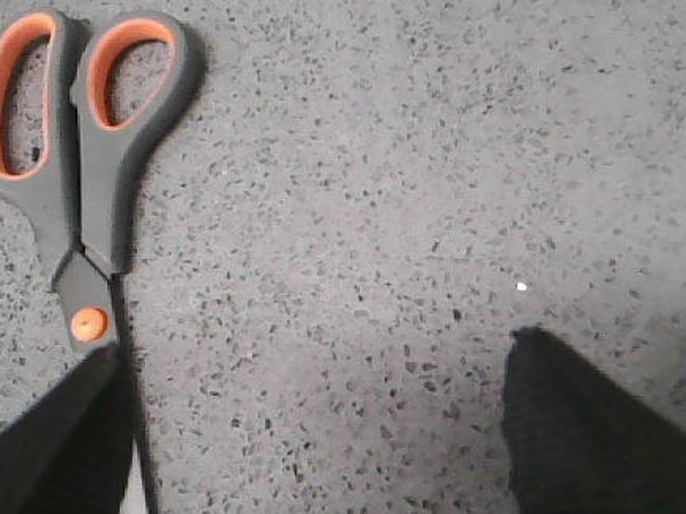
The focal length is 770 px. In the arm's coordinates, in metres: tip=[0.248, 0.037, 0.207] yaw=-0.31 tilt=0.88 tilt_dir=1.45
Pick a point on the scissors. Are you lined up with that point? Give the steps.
Scissors: at (76, 194)
Spot straight below the gripper: (411, 479)
Gap right in the image ≈ -0.097 m
Gap up in the image ≈ 0.089 m
Image right, in the arm's axes = (cos(yaw), sin(yaw)) = (cos(-0.31), sin(-0.31)) = (0.952, -0.305)
Image up, in the arm's axes = (-sin(yaw), cos(yaw)) = (0.305, 0.952)
Move = gap right × image right + gap up × image up = -0.097 × (0.952, -0.305) + 0.089 × (0.305, 0.952) = (-0.065, 0.114) m
Goal = tip + move = (0.248, 0.037) + (-0.065, 0.114) = (0.183, 0.151) m
Distance to move = √((-0.065)² + 0.114²) = 0.131 m
Lined up (within 0.02 m)? 0.131 ≥ 0.02, so no
